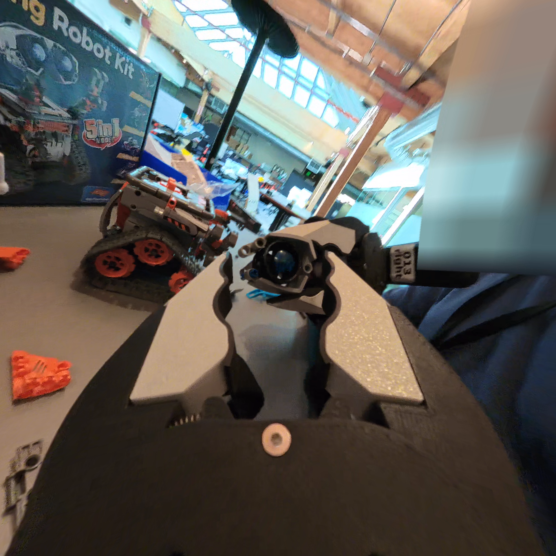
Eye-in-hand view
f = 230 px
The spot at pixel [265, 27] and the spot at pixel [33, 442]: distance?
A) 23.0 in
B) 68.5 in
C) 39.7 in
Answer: B
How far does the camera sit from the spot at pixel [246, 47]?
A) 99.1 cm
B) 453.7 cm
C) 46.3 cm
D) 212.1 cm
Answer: B
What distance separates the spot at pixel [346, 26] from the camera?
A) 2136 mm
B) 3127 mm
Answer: B
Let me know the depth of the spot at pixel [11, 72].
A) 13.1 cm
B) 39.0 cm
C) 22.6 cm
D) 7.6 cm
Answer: C
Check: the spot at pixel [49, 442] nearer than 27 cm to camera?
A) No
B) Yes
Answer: B
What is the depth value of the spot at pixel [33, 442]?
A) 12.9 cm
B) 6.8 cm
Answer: A
